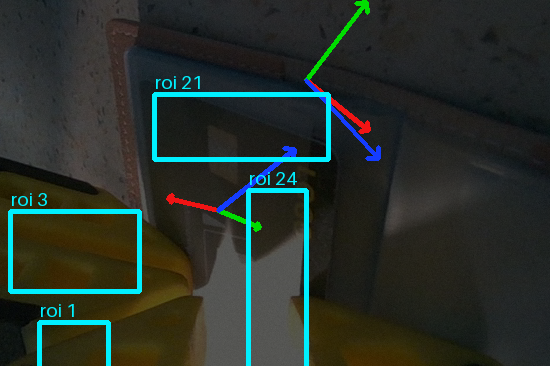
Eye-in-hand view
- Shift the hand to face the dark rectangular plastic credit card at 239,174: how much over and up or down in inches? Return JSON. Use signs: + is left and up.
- {"left_in": 0.1, "up_in": 1.1}
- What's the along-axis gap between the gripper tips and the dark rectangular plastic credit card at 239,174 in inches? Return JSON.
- {"value_in": 0.4}
